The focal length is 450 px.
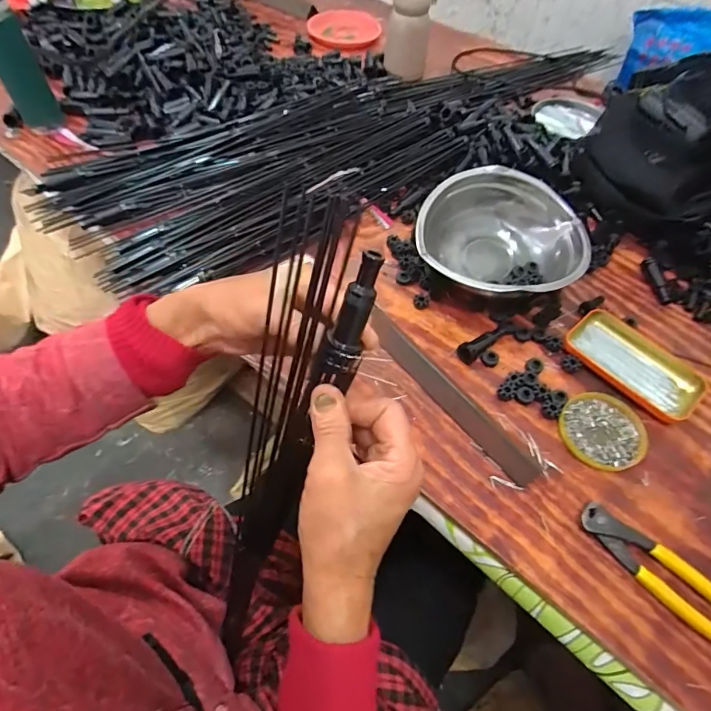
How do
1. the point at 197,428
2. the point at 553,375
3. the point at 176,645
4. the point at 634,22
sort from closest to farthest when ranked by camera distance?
the point at 176,645 → the point at 553,375 → the point at 197,428 → the point at 634,22

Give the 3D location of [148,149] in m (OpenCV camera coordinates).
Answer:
(-0.309, -0.307, 0.669)

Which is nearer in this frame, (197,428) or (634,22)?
(197,428)

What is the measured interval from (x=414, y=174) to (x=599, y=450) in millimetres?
456

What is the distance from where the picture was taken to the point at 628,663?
36.9 cm

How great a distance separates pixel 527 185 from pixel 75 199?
24.23 inches

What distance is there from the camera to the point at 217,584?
49.3 cm

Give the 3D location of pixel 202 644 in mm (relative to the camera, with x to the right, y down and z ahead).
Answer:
(-150, 282, 437)

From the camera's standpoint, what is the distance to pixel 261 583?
0.548 meters

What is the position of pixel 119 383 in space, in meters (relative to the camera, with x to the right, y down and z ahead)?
(-0.179, 0.021, 0.340)

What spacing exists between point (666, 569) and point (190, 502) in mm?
504

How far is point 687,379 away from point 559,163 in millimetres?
376

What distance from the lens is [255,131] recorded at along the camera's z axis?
2.283 feet

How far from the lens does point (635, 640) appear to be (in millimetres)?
373

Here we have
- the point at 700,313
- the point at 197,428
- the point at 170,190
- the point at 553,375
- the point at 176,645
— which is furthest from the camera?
the point at 197,428

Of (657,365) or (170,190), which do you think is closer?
(657,365)

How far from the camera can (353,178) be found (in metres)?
0.663

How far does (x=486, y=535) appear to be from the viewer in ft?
1.354

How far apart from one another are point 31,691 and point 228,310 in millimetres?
220

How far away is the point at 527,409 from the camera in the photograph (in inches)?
19.36

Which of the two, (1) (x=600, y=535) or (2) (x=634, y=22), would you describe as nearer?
(1) (x=600, y=535)

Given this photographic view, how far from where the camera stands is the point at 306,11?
3.572 feet

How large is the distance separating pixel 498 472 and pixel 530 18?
6.851 ft
